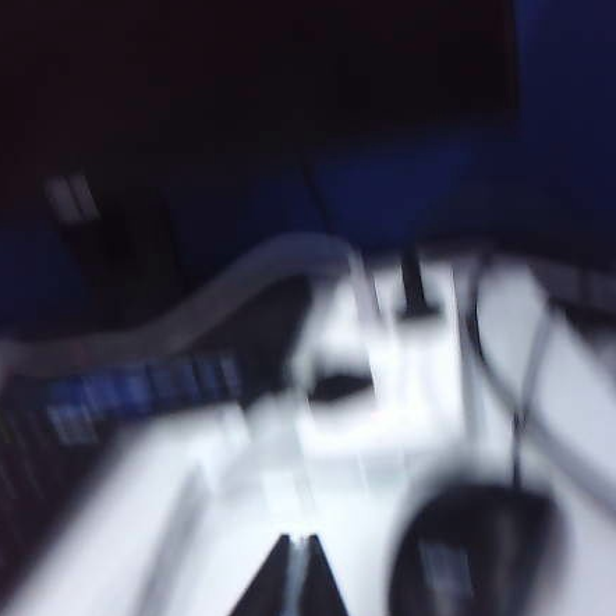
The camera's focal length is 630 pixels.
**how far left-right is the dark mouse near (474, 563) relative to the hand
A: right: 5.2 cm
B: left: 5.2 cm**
A: right: 5.2 cm

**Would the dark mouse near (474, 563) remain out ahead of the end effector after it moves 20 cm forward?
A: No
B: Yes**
A: No

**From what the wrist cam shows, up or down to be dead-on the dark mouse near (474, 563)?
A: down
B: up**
A: down

